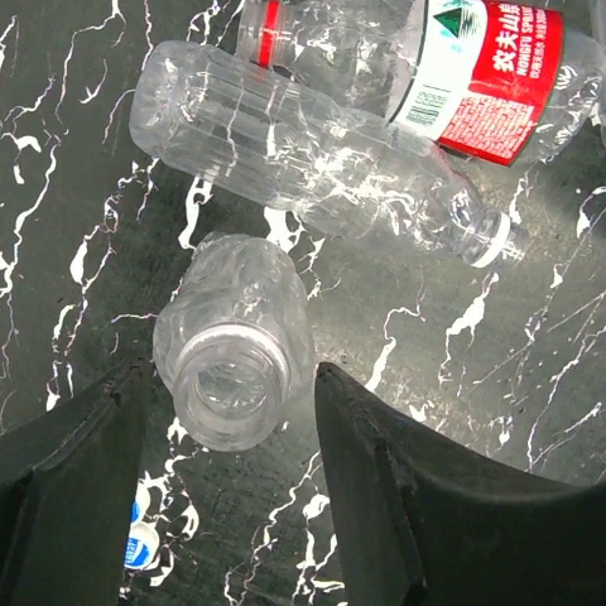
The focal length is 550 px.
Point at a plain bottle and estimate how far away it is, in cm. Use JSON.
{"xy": [304, 154], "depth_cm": 26.0}
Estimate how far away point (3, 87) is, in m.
0.320
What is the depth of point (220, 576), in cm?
39.6
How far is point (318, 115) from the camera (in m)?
0.261
